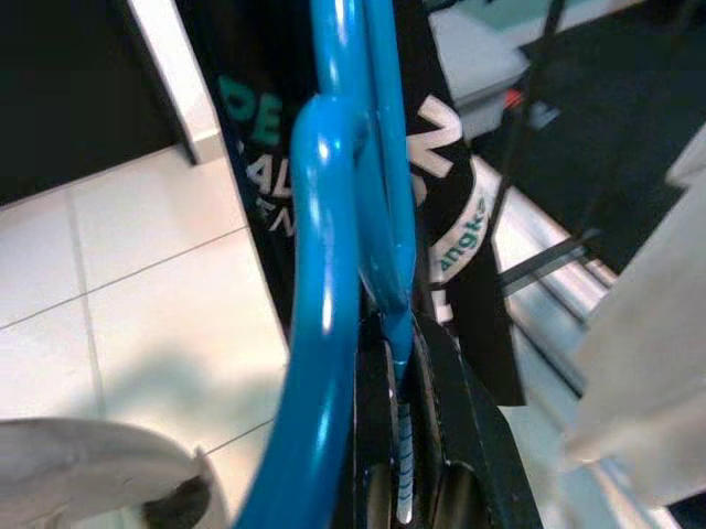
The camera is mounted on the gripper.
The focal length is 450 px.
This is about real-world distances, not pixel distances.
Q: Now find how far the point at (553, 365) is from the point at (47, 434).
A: about 83.8 cm
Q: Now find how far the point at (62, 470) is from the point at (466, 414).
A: about 46.8 cm
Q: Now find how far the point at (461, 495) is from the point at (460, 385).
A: about 1.7 cm
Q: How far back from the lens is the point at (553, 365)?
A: about 89.3 cm
